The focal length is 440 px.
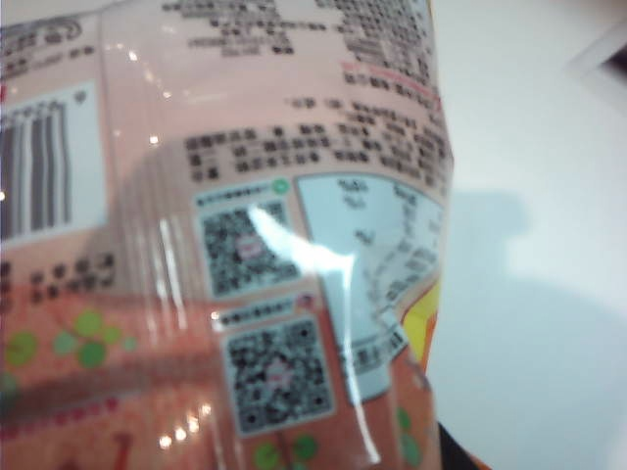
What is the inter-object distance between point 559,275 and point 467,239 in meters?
0.049

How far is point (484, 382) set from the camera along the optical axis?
22.6 centimetres

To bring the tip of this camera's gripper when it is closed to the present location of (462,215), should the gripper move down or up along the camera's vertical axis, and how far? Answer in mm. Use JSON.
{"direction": "up", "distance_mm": 47}

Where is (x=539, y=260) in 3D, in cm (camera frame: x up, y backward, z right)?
(-1.5, -23.9, 11.7)

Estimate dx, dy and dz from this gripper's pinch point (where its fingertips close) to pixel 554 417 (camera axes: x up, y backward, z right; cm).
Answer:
(-5.1, -11.8, 12.1)

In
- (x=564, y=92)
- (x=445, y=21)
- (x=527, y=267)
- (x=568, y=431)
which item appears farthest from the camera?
(x=445, y=21)

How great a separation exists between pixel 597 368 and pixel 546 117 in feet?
0.466

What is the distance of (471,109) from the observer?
0.911 feet

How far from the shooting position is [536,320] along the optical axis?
0.230 meters

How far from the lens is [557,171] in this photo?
0.252 metres

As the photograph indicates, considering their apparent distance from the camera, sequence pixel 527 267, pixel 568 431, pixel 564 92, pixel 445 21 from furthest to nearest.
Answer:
pixel 445 21
pixel 564 92
pixel 527 267
pixel 568 431

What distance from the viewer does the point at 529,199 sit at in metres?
0.251

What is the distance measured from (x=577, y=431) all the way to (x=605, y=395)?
0.022m

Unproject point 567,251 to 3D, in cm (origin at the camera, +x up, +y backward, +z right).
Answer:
(-0.9, -23.7, 13.1)

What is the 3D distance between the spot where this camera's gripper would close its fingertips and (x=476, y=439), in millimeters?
163

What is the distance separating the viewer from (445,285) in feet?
0.809

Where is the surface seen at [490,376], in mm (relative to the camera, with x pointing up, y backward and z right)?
(-72, -227, 87)

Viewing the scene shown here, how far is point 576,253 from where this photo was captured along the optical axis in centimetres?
23.5

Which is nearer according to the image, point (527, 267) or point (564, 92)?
point (527, 267)

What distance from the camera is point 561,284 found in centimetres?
23.2

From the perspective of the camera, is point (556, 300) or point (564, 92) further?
point (564, 92)

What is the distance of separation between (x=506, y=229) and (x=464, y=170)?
4.3cm

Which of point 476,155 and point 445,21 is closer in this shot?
point 476,155

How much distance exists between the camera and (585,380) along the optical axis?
0.216m

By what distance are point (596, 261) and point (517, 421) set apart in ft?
0.299
